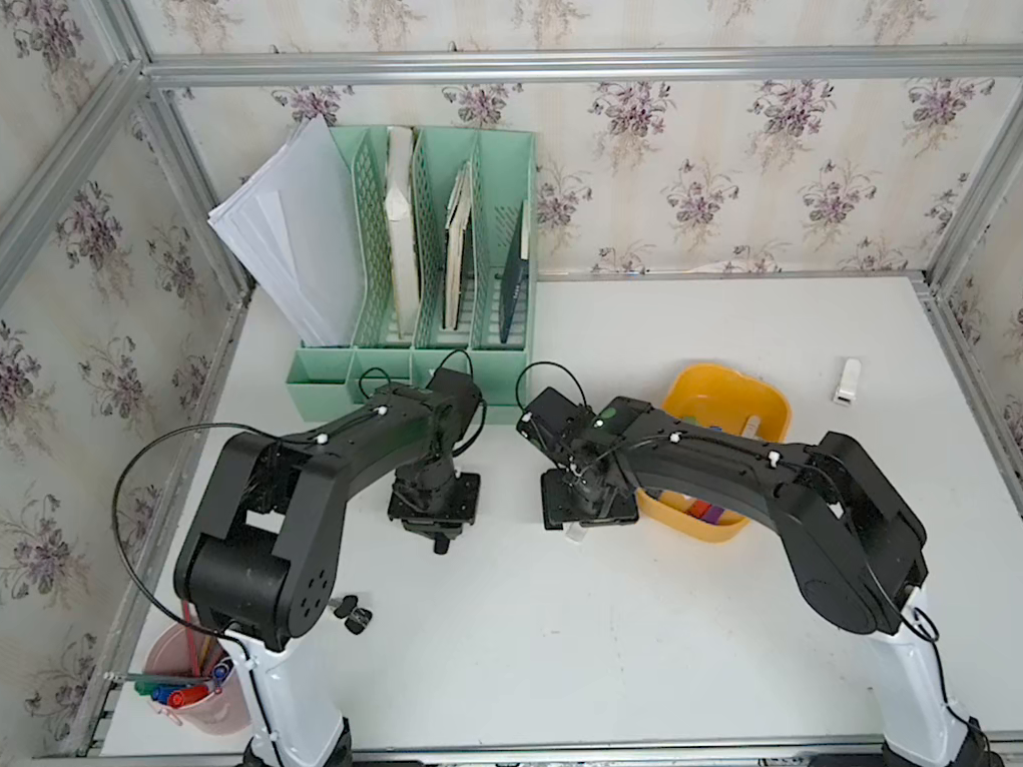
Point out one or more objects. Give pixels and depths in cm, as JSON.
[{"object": "white usb drive", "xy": [555, 552], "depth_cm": 92.4}, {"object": "white usb drive", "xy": [430, 620], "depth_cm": 87.1}, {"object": "black binder clips", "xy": [358, 622], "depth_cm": 85.8}, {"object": "white paper stack", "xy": [298, 225], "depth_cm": 96.5}]
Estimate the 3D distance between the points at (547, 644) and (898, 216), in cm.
86.5
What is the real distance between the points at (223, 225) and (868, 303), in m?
0.99
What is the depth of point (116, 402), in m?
0.94
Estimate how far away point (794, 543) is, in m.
0.53
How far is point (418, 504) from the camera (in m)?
0.82
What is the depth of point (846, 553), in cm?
52.8
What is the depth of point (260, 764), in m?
0.64
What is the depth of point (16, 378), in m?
0.77
